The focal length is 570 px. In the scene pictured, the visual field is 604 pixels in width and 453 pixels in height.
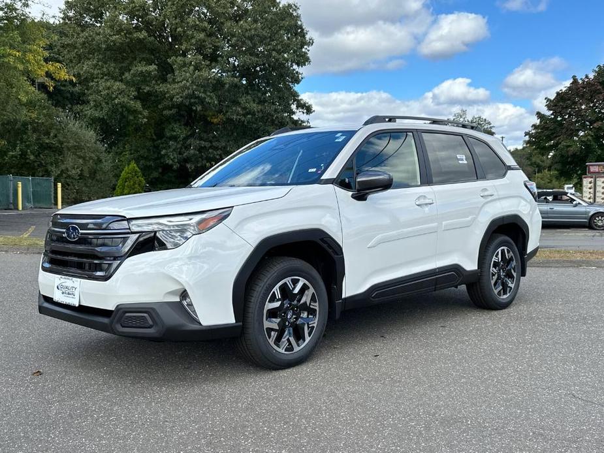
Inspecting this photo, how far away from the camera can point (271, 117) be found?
113 feet

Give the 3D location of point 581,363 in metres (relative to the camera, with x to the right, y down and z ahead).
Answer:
(2.05, 1.00, 4.21)

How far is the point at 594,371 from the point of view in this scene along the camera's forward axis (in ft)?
13.2

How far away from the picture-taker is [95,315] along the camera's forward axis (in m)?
3.70

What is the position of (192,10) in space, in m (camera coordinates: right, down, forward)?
(-6.72, -13.26, 35.09)

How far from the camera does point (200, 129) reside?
36469 mm

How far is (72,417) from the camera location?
3.25m

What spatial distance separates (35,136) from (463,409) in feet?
109

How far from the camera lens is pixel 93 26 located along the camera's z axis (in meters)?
37.1

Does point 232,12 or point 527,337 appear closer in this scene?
point 527,337

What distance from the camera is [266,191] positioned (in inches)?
159

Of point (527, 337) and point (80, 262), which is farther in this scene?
point (527, 337)

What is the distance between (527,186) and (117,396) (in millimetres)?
4754

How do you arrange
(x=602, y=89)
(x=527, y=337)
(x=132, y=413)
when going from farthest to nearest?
1. (x=602, y=89)
2. (x=527, y=337)
3. (x=132, y=413)

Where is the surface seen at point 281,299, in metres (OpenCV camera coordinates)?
(-0.14, 0.51, 4.00)

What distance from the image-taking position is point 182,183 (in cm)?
3997

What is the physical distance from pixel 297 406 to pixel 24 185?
2936 cm

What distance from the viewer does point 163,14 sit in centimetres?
3469

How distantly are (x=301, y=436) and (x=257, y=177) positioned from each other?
235 centimetres

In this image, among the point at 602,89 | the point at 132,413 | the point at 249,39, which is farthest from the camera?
the point at 602,89

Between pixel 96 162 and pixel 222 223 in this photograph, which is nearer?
pixel 222 223

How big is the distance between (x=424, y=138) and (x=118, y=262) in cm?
307

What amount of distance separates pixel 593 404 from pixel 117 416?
9.19ft
